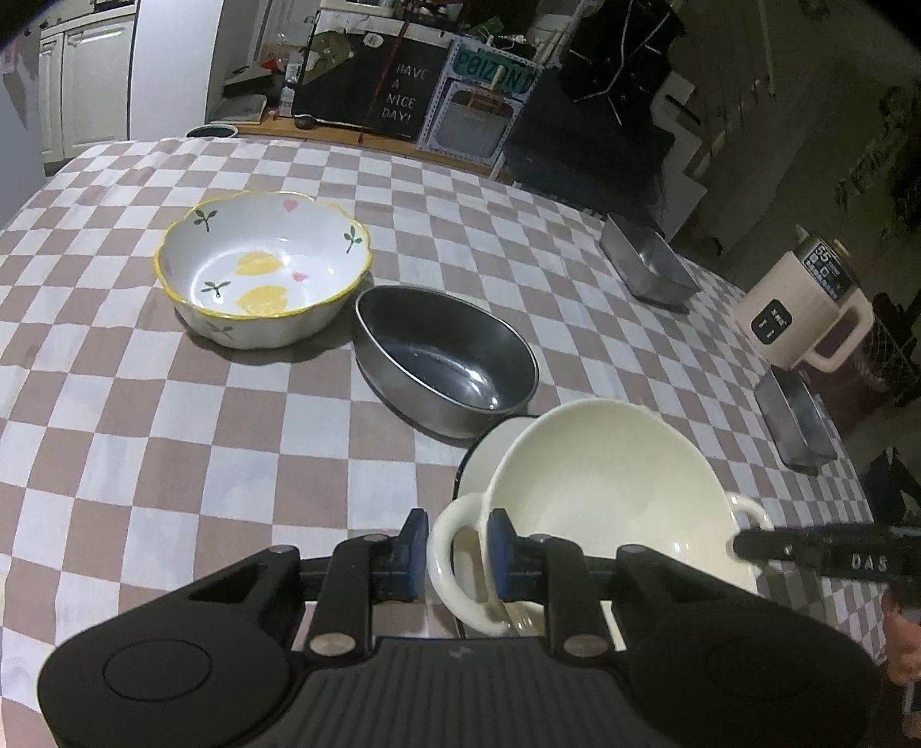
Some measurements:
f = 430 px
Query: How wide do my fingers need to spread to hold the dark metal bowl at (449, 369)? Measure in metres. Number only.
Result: 0.11
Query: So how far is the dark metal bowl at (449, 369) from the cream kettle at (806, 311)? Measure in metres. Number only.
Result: 0.58
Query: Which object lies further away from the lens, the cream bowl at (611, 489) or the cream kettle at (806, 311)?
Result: cream kettle
